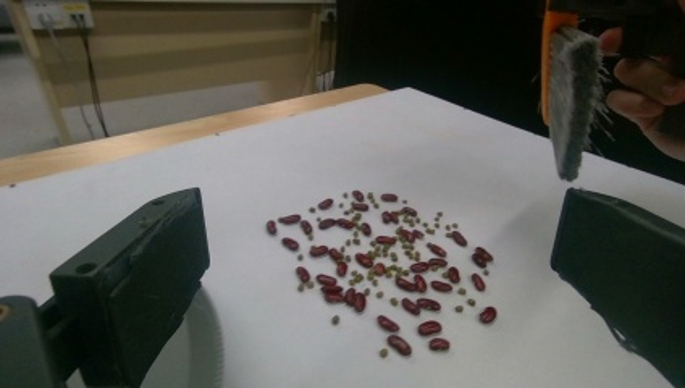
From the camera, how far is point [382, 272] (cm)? 27 cm
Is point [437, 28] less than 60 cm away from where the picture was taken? No
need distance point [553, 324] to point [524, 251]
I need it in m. 0.08 m
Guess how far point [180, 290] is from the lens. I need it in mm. 74 mm
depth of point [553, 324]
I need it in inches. 10 in
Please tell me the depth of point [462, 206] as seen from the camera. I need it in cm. 36 cm
